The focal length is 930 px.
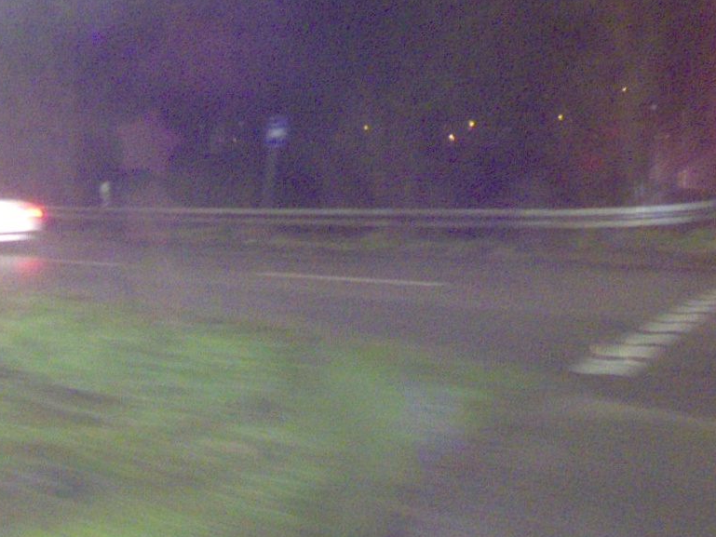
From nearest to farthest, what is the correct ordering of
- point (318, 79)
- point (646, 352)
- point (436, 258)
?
point (646, 352) → point (436, 258) → point (318, 79)

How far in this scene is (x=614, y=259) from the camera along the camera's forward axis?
1501 centimetres

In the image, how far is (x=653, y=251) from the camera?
605 inches

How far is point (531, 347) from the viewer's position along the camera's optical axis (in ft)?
24.2

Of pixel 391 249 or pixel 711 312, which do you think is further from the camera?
pixel 391 249

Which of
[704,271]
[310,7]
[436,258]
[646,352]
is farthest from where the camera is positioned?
[310,7]

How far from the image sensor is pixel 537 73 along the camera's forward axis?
2200cm

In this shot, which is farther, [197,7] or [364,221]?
[197,7]

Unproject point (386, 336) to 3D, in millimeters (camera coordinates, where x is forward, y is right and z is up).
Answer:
(7858, 210, -534)

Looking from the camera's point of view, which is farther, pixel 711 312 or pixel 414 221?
pixel 414 221

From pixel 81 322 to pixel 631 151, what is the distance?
12.7 metres

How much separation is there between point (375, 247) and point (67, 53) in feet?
54.2

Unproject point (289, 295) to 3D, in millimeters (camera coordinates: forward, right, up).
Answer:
(10690, -805, -304)

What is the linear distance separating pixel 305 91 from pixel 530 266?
34681 mm

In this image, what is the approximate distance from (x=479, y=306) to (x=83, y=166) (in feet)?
89.5

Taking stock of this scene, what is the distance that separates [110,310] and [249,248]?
998 cm

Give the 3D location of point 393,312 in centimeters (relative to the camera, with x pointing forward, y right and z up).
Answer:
(945, 32, -42)

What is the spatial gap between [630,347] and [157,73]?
172 feet

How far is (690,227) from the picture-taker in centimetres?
1960

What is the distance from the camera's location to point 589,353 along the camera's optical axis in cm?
725

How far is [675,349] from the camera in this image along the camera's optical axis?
24.1 feet

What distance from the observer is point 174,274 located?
13.7 m

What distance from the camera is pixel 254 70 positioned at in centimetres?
6263
